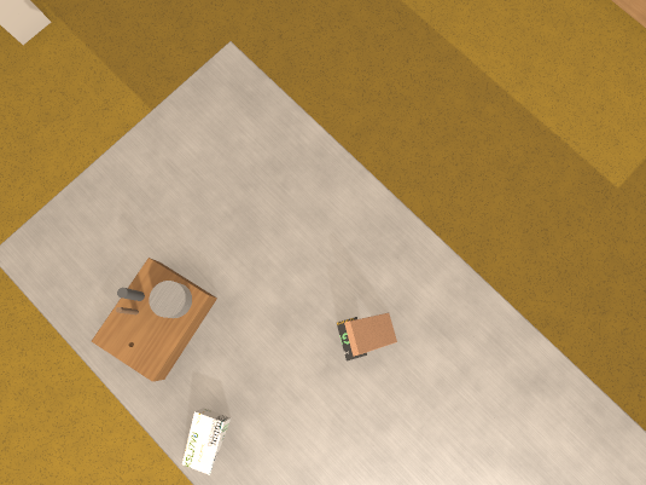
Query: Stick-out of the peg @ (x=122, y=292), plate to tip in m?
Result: 0.064 meters
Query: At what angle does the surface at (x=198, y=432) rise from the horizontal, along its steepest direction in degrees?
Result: 30 deg
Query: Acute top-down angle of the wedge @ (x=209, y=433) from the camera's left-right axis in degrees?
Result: 70 deg
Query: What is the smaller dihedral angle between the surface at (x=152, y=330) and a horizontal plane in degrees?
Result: 0 deg
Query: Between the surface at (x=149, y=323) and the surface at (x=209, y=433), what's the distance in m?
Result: 0.178 meters
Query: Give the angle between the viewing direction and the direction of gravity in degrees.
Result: 10 deg
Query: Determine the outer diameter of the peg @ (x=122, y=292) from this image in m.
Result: 0.014 meters
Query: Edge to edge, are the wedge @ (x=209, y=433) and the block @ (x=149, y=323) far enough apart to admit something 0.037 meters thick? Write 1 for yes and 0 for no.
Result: 1
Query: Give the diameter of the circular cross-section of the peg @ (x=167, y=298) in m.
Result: 0.051 meters
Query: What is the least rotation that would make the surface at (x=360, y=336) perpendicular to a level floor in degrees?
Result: 31 deg
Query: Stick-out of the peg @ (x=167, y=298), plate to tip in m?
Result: 0.033 meters
